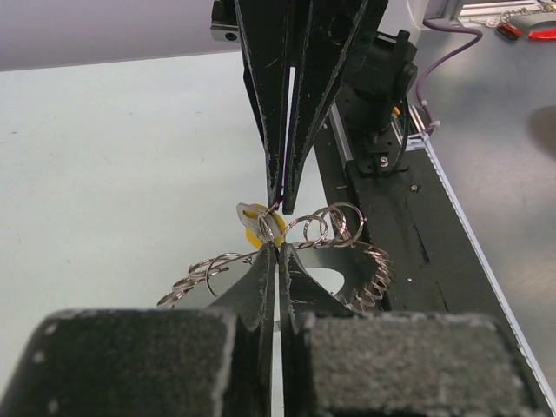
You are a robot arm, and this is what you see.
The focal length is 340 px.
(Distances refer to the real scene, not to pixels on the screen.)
1. Straight-line distance, the spot at (x=52, y=82) to the spot at (x=69, y=249)?
Roughly 14.3 inches.
2. Which of the spot at (x=52, y=82) and the spot at (x=69, y=249) is at the front, depth-wise?
The spot at (x=69, y=249).
3. Can you tell how far the spot at (x=173, y=180) is from the camera?
Roughly 18.7 inches.
4. Compute the depth of the spot at (x=478, y=298) in camera coordinates.
Roughly 14.5 inches.
5. Determine the distance from the spot at (x=385, y=56) to the spot at (x=173, y=180).
Roughly 12.4 inches.
6. Does the spot at (x=408, y=306) lie beyond 30 inches of the camera?
Nope.
